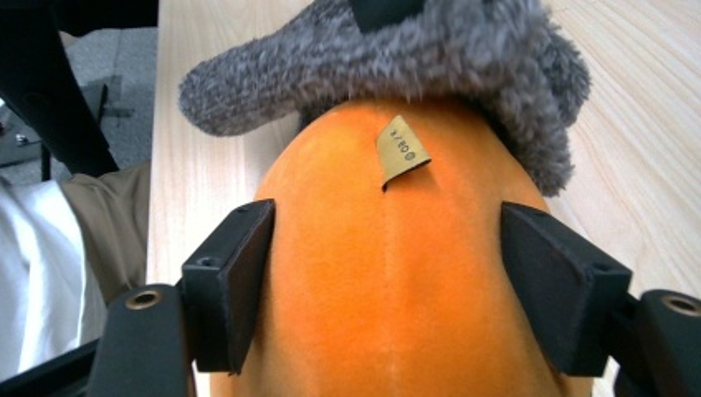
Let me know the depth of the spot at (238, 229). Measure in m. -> 0.077m.
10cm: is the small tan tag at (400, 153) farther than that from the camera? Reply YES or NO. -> NO.
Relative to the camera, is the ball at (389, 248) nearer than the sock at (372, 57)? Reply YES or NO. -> YES.
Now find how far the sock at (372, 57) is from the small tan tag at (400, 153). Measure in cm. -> 3.1cm.
